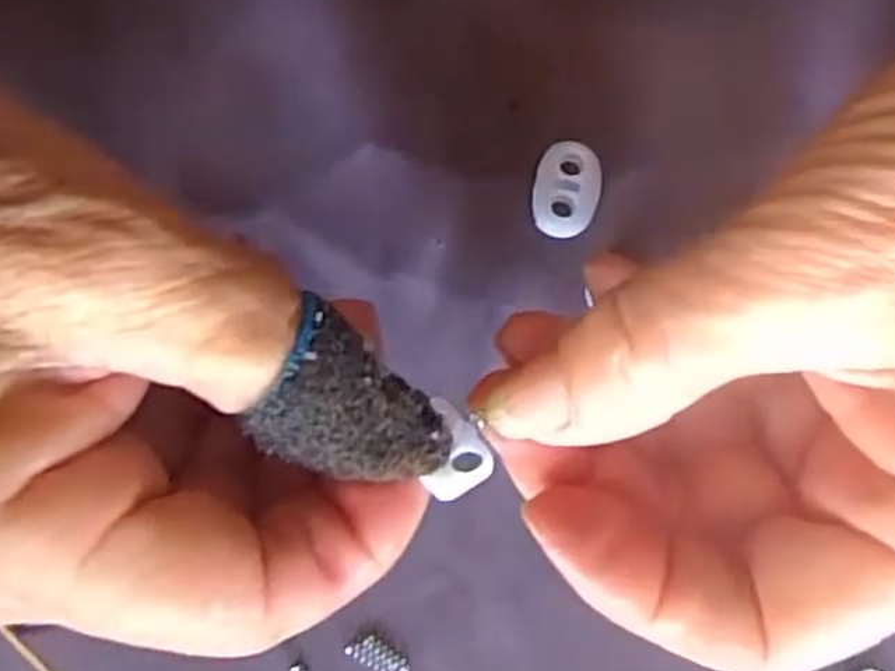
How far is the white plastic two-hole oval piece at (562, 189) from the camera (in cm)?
20.3
